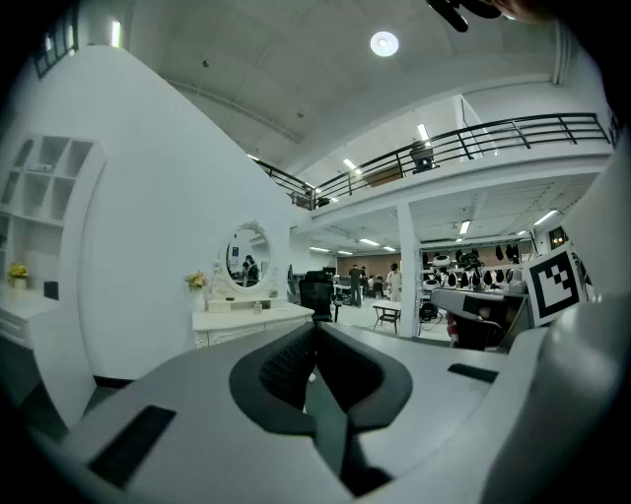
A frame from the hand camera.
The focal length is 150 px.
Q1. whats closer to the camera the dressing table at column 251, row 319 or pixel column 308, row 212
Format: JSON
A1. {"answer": "dressing table at column 251, row 319"}

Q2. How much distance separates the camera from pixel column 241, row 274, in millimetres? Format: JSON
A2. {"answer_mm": 1358}

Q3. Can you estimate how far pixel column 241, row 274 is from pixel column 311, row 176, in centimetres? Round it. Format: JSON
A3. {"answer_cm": 635}

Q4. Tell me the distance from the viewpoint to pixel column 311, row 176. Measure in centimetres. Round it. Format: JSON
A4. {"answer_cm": 653}

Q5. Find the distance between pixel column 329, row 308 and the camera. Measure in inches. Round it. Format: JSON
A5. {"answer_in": 87}

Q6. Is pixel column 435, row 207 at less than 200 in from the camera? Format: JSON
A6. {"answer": true}

